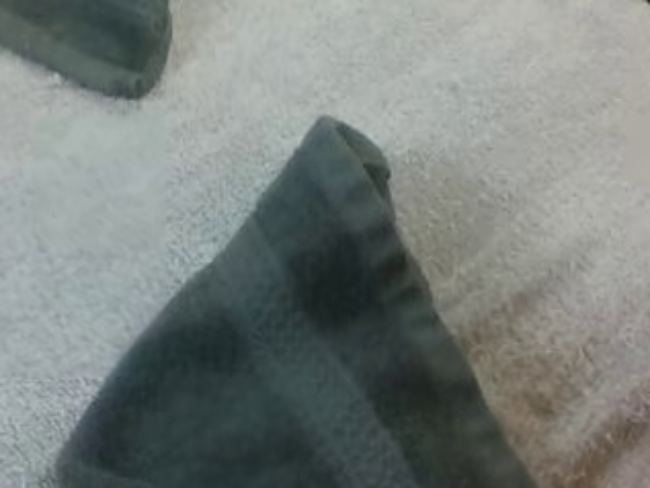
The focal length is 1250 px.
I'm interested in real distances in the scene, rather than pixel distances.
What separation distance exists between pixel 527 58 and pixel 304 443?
11.15 inches

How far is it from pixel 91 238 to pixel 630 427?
0.750 feet

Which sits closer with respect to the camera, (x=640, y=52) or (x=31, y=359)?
(x=31, y=359)

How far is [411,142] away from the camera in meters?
0.579

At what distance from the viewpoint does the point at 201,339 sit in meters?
0.453

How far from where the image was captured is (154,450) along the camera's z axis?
43.0 cm

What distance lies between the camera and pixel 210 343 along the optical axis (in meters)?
0.453

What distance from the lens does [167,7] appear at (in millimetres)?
574

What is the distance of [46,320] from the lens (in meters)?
0.470

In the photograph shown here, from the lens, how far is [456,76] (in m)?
0.615

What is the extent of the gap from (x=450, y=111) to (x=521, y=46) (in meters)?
0.072

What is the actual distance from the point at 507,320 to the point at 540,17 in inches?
8.25

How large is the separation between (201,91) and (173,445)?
0.632 ft

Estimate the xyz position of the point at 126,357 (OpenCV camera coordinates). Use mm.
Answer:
(-72, 41, 453)

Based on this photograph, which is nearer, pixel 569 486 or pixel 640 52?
pixel 569 486

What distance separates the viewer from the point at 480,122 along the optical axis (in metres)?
0.600

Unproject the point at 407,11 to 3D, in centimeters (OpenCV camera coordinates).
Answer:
(4.2, -11.9, 63.7)

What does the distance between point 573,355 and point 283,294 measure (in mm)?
134

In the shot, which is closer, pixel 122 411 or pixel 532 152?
pixel 122 411

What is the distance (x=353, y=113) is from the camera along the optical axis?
1.908 feet

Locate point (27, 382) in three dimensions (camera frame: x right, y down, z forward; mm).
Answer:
(-107, 50, 452)
